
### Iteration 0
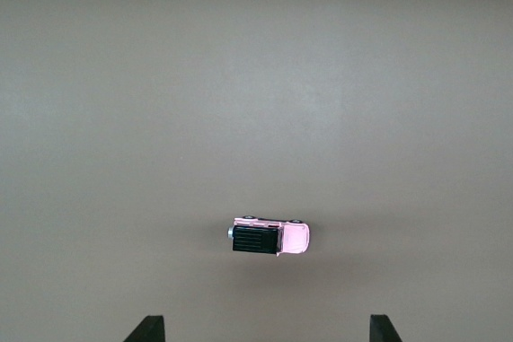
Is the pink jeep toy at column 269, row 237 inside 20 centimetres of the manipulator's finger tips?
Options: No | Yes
No

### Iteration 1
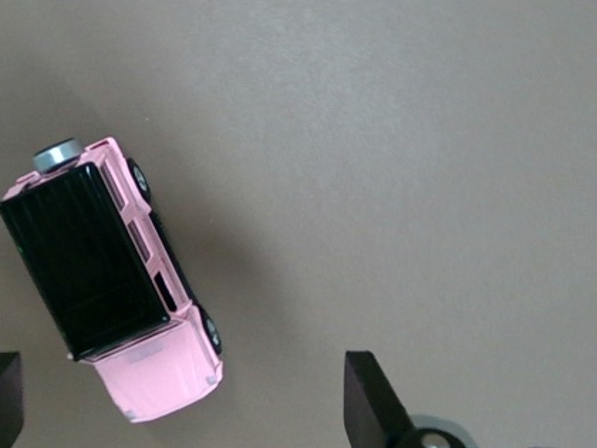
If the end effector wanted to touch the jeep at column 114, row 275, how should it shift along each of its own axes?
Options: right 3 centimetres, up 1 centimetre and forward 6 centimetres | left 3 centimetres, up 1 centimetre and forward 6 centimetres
left 3 centimetres, up 1 centimetre and forward 6 centimetres

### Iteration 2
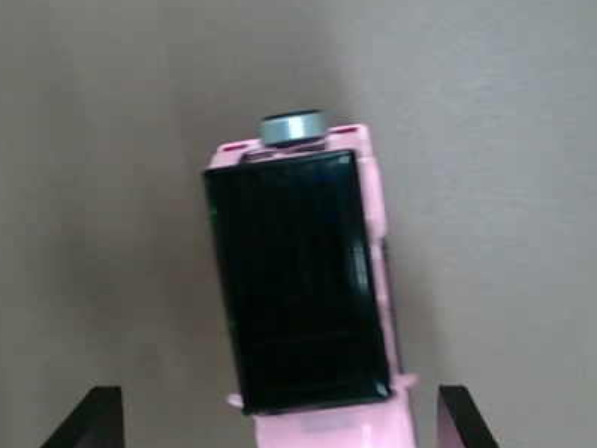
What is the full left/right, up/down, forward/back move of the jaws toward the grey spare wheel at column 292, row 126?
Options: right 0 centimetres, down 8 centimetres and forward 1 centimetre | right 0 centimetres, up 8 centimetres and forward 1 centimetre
right 0 centimetres, up 8 centimetres and forward 1 centimetre
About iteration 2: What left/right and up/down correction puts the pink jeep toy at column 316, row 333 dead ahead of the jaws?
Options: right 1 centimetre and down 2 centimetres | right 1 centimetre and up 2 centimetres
right 1 centimetre and up 2 centimetres
